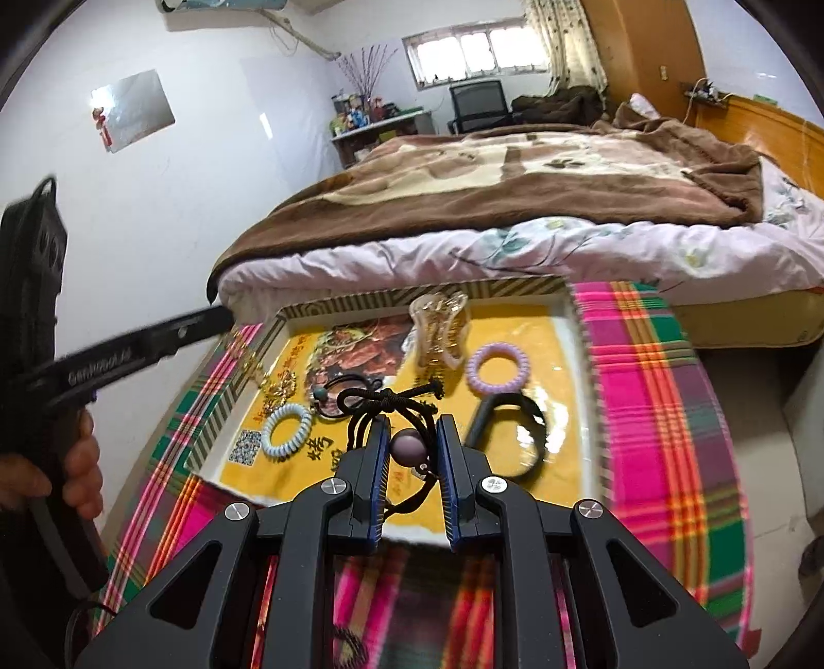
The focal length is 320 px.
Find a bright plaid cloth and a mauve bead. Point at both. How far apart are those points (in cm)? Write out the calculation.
Bright plaid cloth: at (654, 371), depth: about 19.9 cm
Mauve bead: at (409, 447), depth: about 11.2 cm
Difference in the image plane: about 19.9 cm
Depth difference = 19.9 - 11.2 = 8.7 cm
Distance = sqrt(difference in the image plane^2 + depth difference^2) = sqrt(19.9^2 + 8.7^2) = 21.7 cm
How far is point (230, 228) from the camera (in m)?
1.40
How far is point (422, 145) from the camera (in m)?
1.50
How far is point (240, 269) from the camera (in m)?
0.71
